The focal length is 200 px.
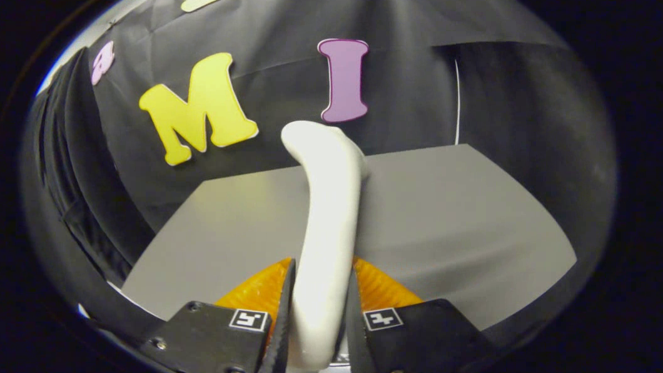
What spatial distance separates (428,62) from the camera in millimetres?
398

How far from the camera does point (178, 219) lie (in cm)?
23.5

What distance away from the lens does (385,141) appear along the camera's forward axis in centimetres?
60.3

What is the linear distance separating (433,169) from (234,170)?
1.812 ft

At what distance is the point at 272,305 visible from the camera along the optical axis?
0.079m

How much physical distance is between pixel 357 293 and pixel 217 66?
0.620 metres

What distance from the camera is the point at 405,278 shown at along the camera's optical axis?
12.6 centimetres

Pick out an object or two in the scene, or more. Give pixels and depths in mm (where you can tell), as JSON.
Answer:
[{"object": "black cloth wall", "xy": [403, 76], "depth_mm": 458}, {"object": "white garment steamer", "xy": [327, 214]}, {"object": "grey table", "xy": [453, 221], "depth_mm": 163}]

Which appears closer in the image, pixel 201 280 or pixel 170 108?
pixel 201 280

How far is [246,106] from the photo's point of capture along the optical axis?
48.0cm

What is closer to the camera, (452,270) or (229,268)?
(452,270)

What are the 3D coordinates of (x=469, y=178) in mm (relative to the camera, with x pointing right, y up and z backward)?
(173, 9, -208)

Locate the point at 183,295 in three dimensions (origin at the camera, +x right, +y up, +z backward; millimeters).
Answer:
(-130, -116, -115)

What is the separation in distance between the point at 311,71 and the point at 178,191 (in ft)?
2.044

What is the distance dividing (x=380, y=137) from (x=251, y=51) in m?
0.486

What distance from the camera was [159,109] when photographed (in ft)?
1.272

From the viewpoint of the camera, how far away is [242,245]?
0.182 metres

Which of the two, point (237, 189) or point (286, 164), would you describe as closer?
point (237, 189)
